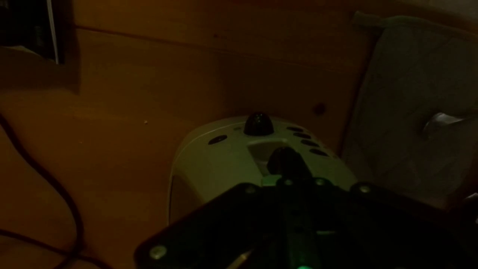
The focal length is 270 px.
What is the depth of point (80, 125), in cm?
26.6
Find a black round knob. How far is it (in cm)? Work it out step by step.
Position in the image: (259, 125)
Edge pixels: (245, 124), (272, 124)
Apparent span = 272 - 245 = 27 px
Real span ~ 2.4 cm
Distance from the camera = focal length * real span / apparent span = 270 * 2.4 / 27 = 24.0 cm
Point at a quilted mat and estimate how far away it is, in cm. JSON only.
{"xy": [414, 97], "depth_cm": 32.9}
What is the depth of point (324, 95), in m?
0.312
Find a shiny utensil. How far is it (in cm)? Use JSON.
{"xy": [443, 120], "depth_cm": 34.5}
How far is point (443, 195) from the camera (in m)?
0.403
